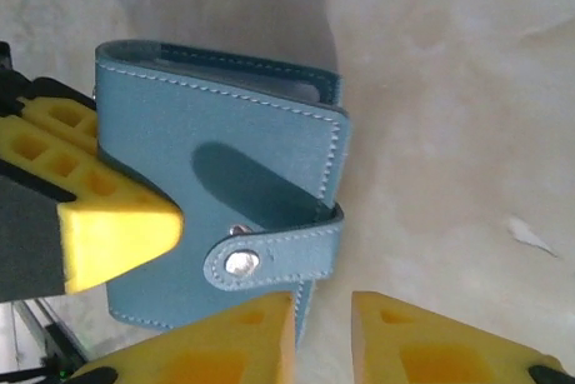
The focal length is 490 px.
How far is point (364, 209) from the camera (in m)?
0.153
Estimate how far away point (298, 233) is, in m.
0.144
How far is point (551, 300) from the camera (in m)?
0.112
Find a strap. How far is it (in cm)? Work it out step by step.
Location: (246, 262)
Edge pixels: (207, 278), (339, 239)
Size in pixels = √((339 − 207)² + (278 − 239)²) = 138 px
Actual size ≈ 4.1 cm
Depth = focal length × actual size / size in pixels = 490 × 4.1 / 138 = 14.6 cm
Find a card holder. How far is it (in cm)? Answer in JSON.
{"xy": [238, 136], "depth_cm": 14.2}
